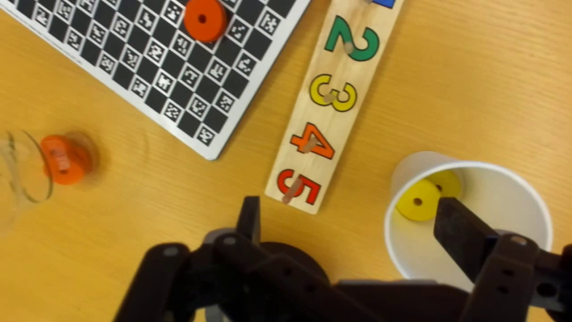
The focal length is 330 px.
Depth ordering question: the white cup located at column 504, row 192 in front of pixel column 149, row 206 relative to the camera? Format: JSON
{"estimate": true}

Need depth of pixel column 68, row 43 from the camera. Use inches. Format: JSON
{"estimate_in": 12.8}

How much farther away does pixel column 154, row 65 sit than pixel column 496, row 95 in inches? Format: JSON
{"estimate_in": 1.7}

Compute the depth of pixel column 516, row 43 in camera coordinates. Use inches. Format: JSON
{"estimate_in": 10.2}

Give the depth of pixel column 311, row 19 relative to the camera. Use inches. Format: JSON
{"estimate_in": 11.2}

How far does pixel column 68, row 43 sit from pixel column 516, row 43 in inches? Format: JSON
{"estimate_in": 16.0}

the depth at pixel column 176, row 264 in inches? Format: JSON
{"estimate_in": 4.0}

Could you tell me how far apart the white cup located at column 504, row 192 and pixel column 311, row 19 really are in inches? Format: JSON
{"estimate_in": 7.9}

